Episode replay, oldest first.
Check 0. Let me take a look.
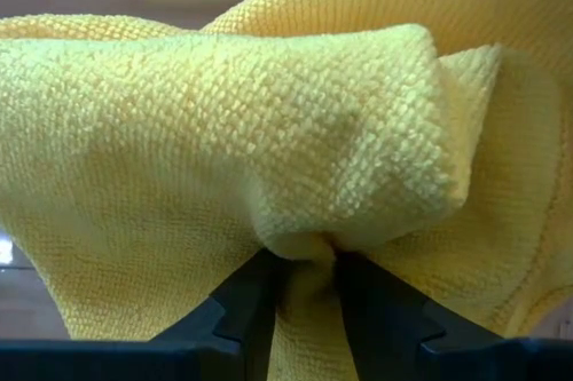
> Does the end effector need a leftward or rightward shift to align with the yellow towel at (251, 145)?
left
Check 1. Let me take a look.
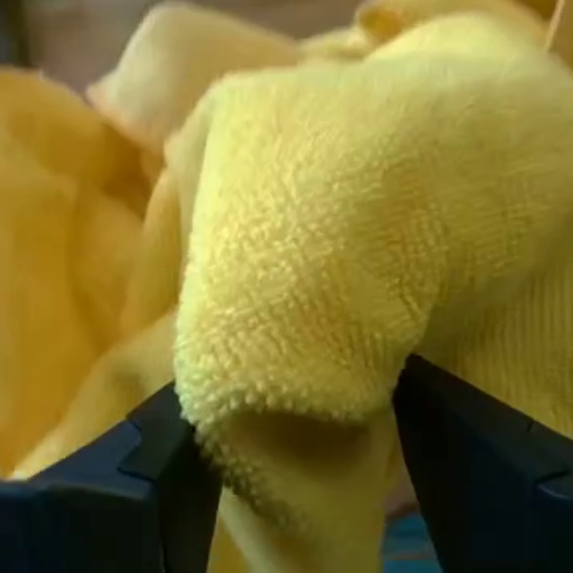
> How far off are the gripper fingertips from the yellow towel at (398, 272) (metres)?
0.035 meters
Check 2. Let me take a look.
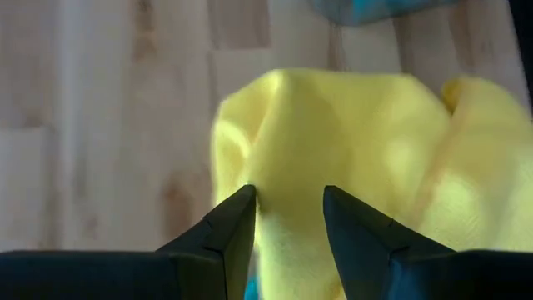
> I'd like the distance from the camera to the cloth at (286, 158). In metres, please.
0.120 meters
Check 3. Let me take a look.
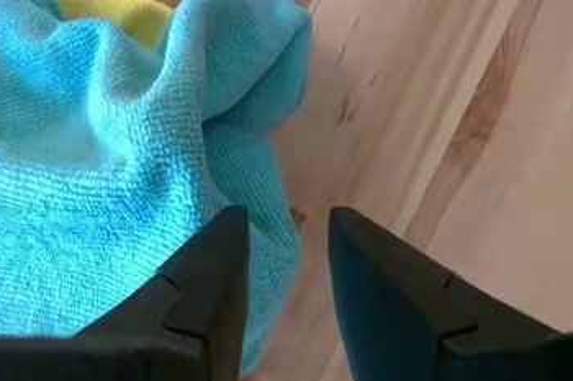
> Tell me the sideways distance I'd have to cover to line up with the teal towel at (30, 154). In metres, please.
left: 0.078 meters
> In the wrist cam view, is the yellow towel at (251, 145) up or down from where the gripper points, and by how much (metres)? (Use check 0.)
up: 0.041 meters
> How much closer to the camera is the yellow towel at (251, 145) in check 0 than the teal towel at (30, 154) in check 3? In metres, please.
0.089 meters
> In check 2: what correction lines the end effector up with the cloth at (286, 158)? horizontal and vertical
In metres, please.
left: 0.002 meters; up: 0.012 meters
